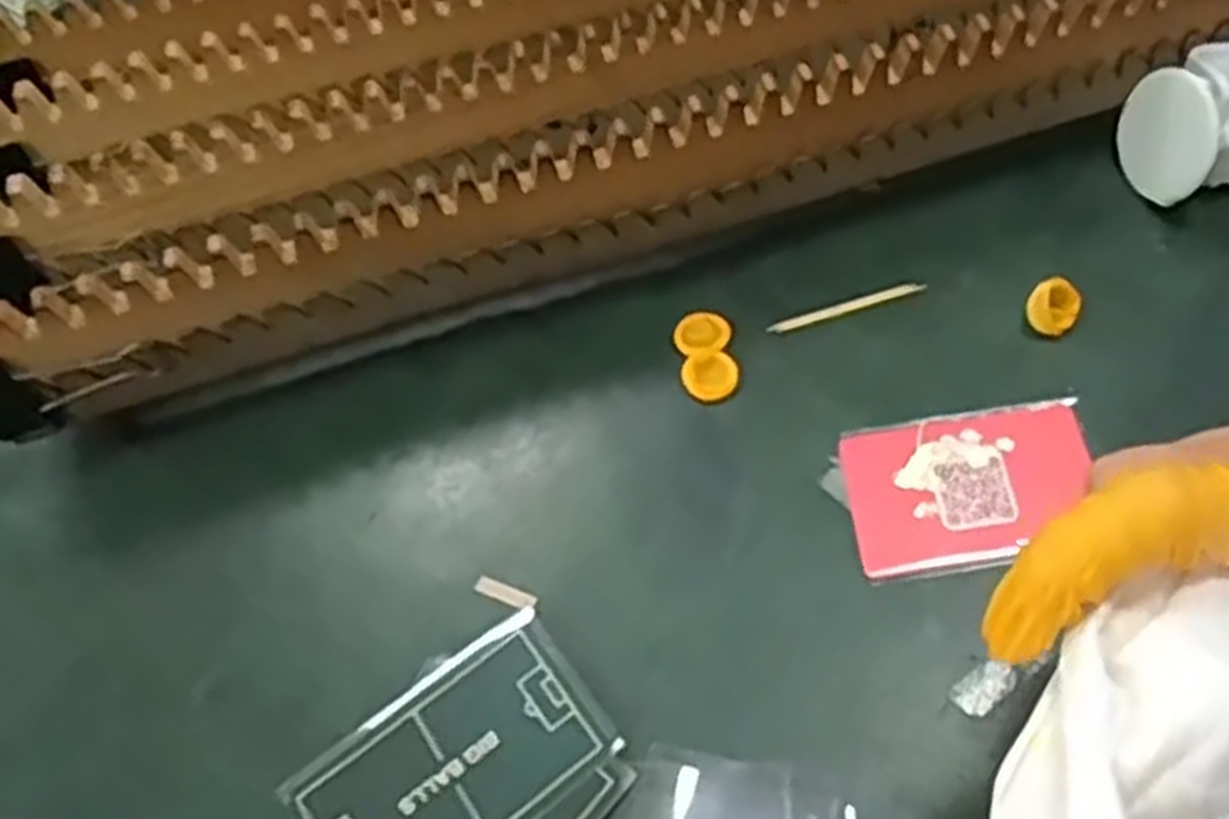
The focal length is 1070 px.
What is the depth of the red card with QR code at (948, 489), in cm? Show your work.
Endpoints: (845, 502), (1092, 464)
True span ≈ 8.7 cm
Span in the image = sqrt((1092 - 845)^2 + (502 - 464)^2) = 250 px
Distance from the camera = focal length * true span / span in the image = 1070 * 8.7 / 250 = 37.2 cm
